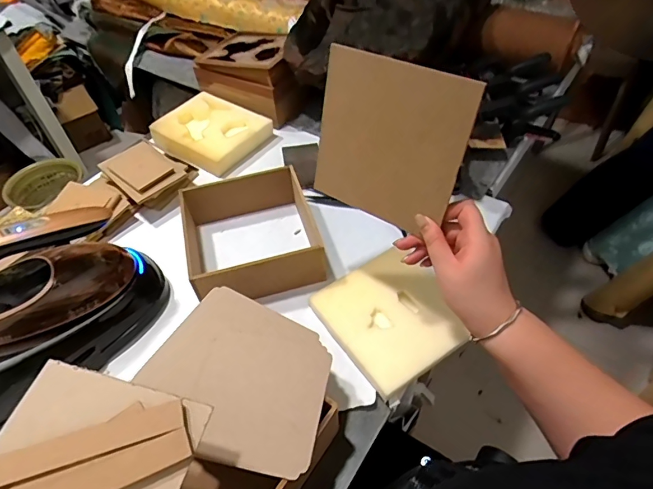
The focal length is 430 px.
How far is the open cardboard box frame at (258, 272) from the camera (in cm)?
66.5
